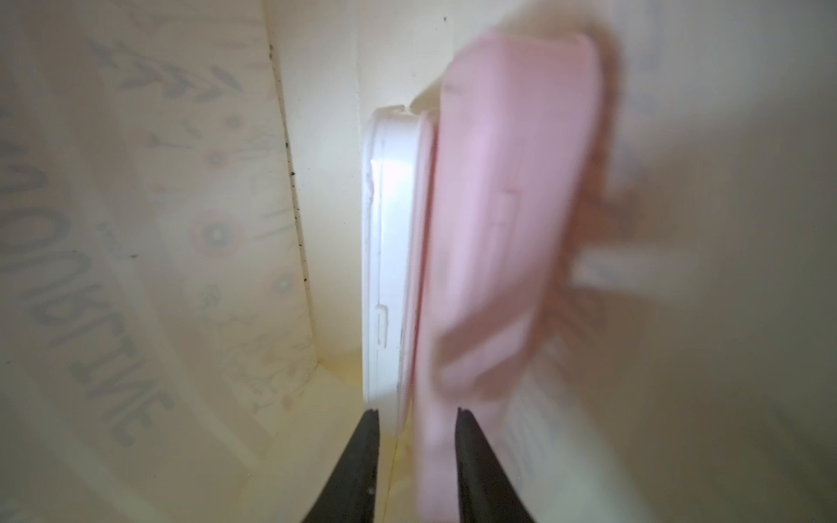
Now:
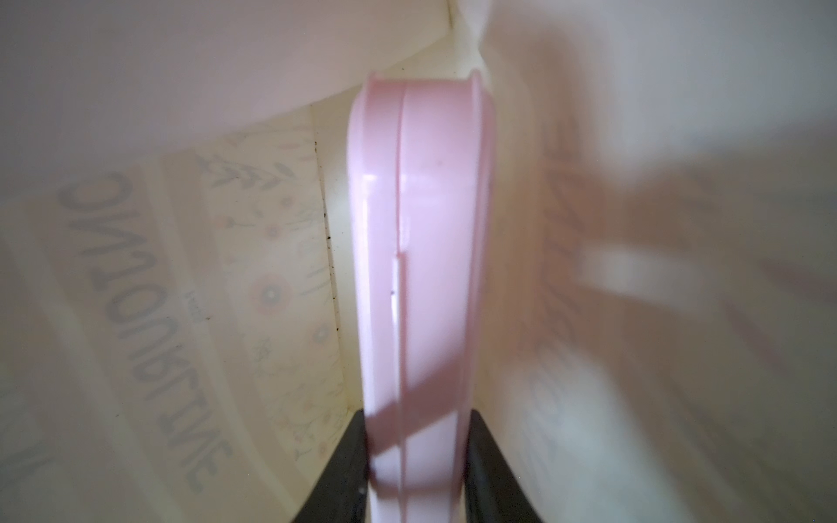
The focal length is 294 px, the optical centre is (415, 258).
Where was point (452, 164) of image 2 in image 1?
moved
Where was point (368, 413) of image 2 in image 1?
moved
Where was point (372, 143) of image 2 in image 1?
moved
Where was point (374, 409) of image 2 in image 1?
moved
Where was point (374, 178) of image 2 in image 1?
moved
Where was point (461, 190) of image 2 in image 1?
moved
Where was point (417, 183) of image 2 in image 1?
moved
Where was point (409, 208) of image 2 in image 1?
moved
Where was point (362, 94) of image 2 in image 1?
moved
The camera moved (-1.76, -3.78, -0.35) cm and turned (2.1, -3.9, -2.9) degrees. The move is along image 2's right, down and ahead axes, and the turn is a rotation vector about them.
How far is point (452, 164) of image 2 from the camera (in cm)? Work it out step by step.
Match in image 1: it moved, so can't triangulate
Depth ≈ 6.2 cm
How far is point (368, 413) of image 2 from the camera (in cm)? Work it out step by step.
Match in image 1: it moved, so can't triangulate
Depth ≈ 7.9 cm
